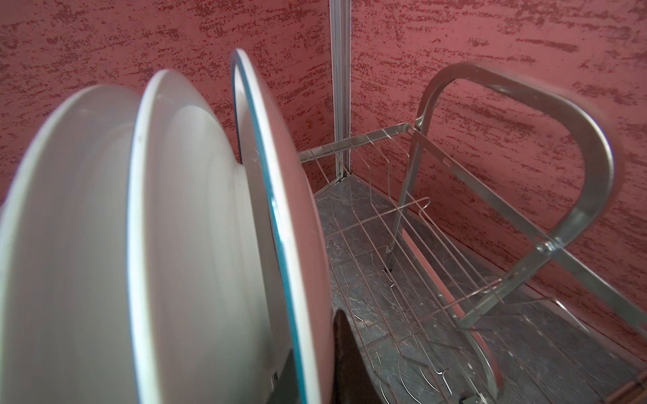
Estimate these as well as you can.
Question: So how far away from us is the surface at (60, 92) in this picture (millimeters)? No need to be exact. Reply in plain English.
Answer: Judging by eye, the surface at (60, 92) is 289 mm from the camera.

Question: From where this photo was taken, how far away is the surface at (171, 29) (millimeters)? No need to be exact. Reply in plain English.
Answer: The camera depth at the surface at (171, 29) is 329 mm.

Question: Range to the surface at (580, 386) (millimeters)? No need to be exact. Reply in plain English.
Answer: The surface at (580, 386) is at a depth of 356 mm.

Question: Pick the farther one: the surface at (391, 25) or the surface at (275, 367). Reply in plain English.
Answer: As for the surface at (391, 25) and the surface at (275, 367), the farther away is the surface at (391, 25).

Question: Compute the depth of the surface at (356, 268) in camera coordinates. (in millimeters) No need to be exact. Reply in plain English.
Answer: From the lens, the surface at (356, 268) is about 517 mm away.

